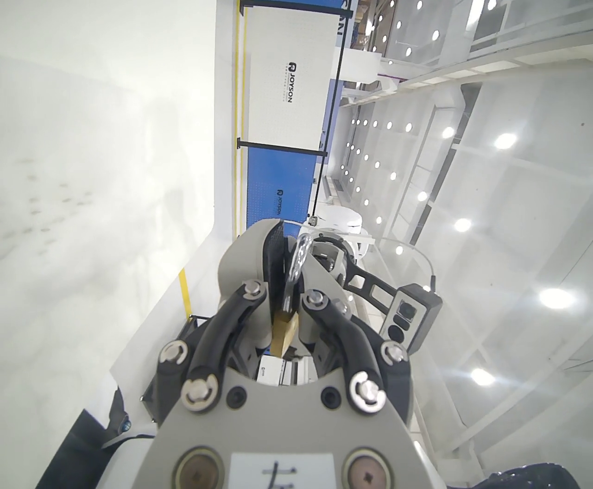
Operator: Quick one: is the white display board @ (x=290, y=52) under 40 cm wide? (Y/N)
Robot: N
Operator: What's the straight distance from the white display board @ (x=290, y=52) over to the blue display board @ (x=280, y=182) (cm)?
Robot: 142.5 cm
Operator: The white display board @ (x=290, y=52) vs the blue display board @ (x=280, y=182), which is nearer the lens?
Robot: the white display board
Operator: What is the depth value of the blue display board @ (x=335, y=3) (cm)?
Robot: 200.3 cm
